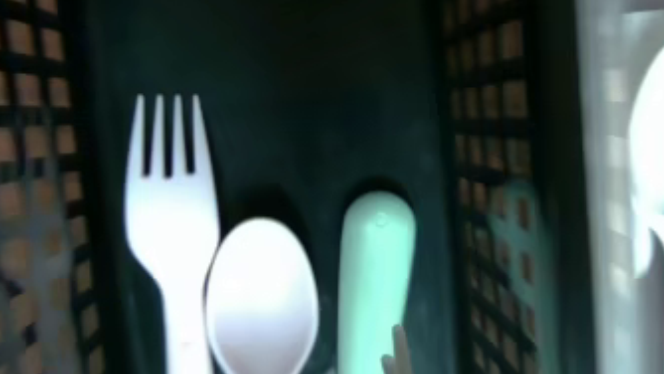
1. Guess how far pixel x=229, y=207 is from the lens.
Roughly 7.8 inches.
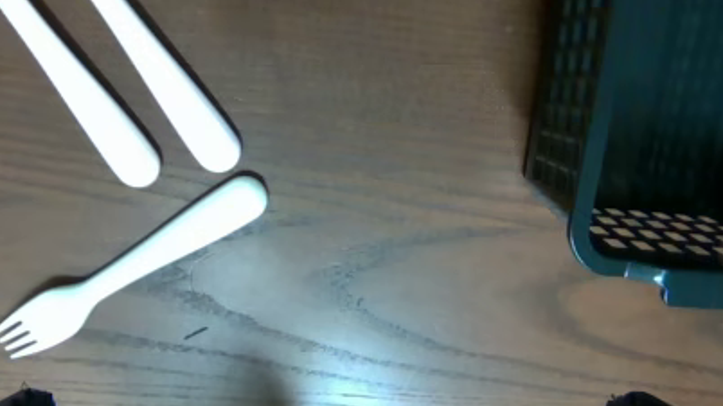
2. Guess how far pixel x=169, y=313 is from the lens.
Roughly 11.7 inches.
